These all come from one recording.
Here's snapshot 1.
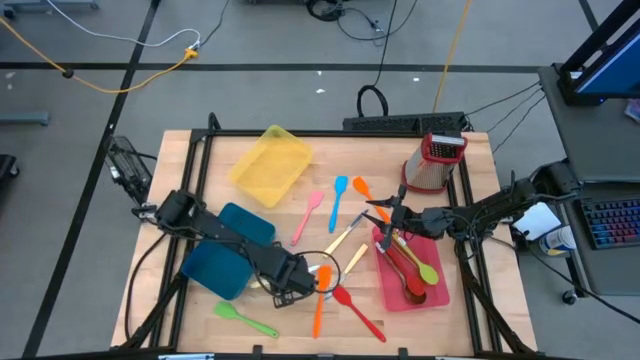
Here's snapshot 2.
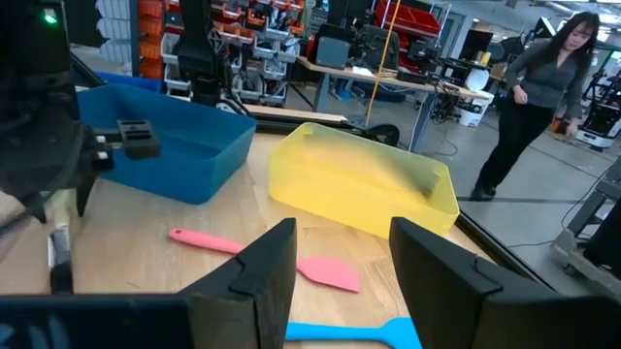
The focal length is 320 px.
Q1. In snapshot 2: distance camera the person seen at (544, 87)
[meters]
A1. 2.17 metres

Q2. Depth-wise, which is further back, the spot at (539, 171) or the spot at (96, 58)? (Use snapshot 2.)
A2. the spot at (539, 171)

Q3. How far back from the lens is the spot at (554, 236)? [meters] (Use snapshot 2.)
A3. 2.41 metres

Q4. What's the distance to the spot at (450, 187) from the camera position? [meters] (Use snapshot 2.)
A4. 0.45 metres

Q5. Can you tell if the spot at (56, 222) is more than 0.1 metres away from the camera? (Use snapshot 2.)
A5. yes

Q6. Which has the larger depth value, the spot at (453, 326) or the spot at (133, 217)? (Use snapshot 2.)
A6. the spot at (133, 217)

